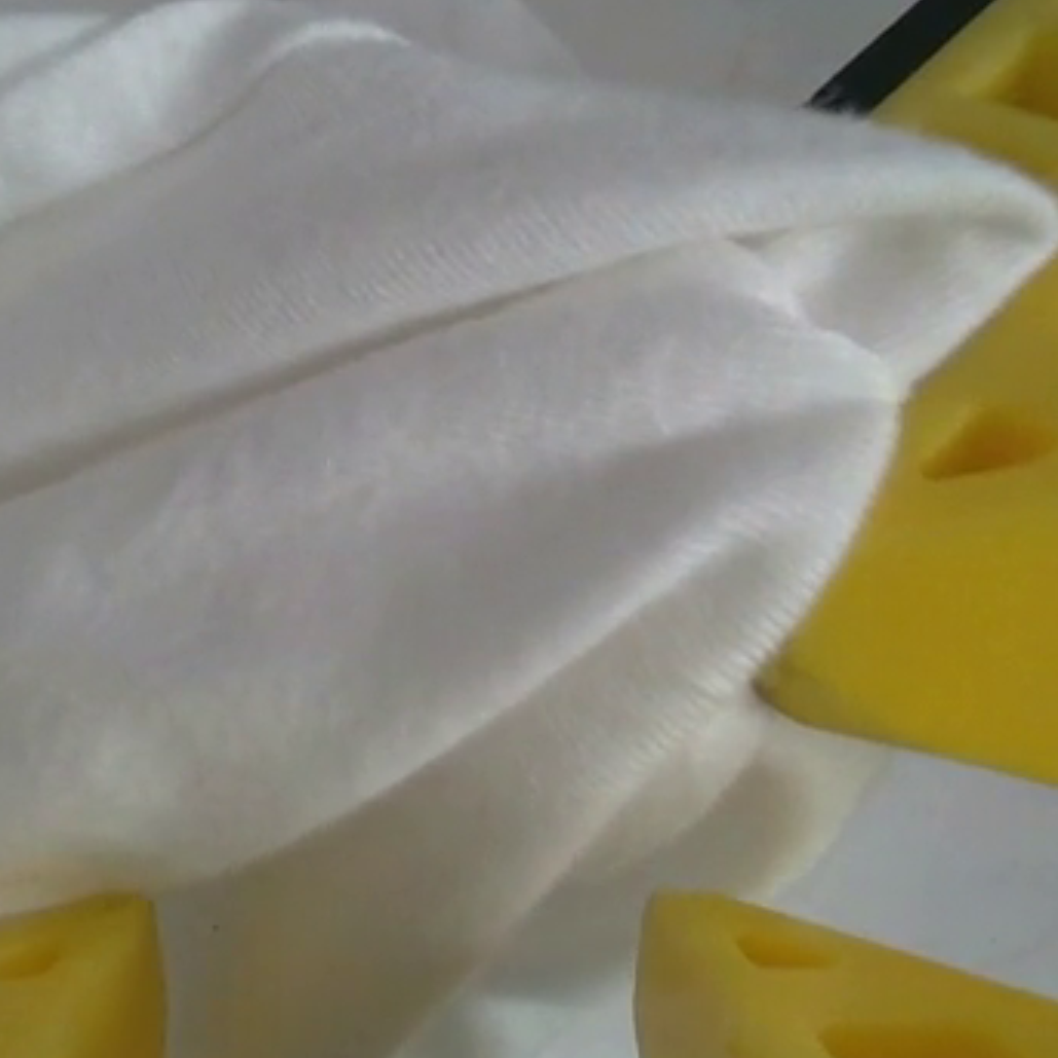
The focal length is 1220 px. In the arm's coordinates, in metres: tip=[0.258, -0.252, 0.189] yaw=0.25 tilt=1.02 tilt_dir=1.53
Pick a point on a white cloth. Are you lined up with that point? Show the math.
White cloth: at (260, 458)
Spot straight below the gripper: (401, 955)
Error right in the image ≈ -0.020 m
Error up in the image ≈ 0.028 m
Image right, in the arm's axes = (cos(yaw), sin(yaw)) = (cos(0.25), sin(0.25)) = (0.969, 0.247)
Image up, in the arm's axes = (-sin(yaw), cos(yaw)) = (-0.247, 0.969)
Move = error right × image right + error up × image up = -0.020 × (0.969, 0.247) + 0.028 × (-0.247, 0.969) = (-0.026, 0.022) m
Goal = tip + move = (0.258, -0.252) + (-0.026, 0.022) = (0.232, -0.230) m
Length of the move = √((-0.026)² + 0.022²) = 0.034 m
Lined up (within 0.02 m)? 0.034 ≥ 0.02, so no
